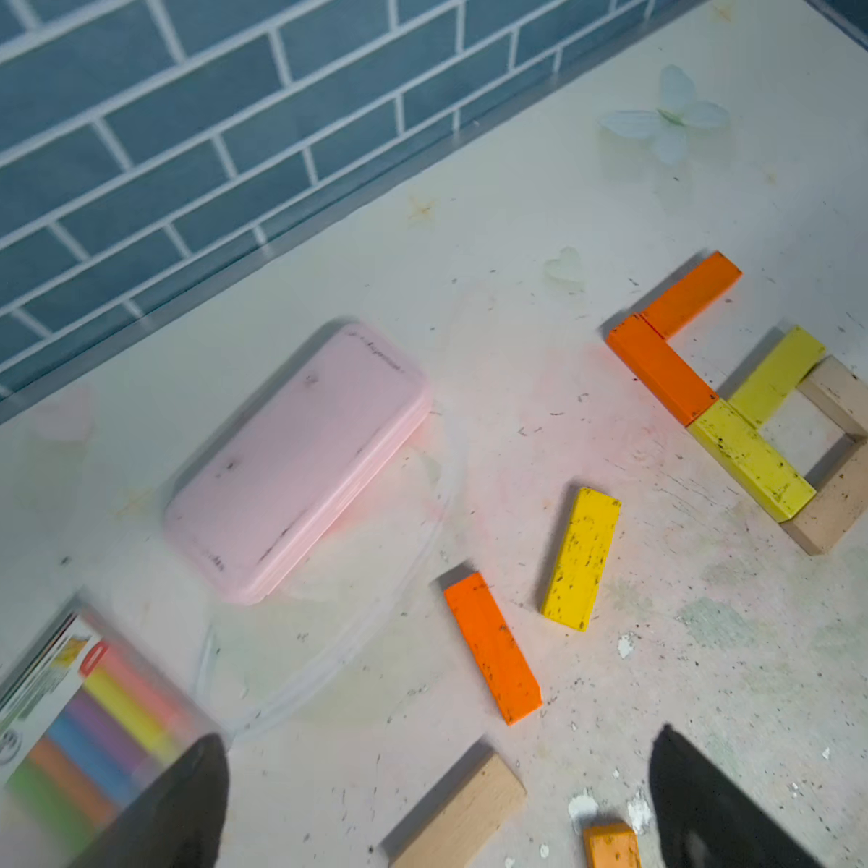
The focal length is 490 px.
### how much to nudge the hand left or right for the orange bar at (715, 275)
right 0.222 metres

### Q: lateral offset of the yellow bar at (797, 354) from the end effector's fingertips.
right 0.274 metres

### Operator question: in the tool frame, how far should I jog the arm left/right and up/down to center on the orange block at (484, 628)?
right 0.030 metres, down 0.147 metres

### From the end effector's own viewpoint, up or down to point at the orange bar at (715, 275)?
up

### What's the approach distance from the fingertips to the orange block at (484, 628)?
approximately 0.176 metres

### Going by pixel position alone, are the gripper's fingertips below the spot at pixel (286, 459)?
yes

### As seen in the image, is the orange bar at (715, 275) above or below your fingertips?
above

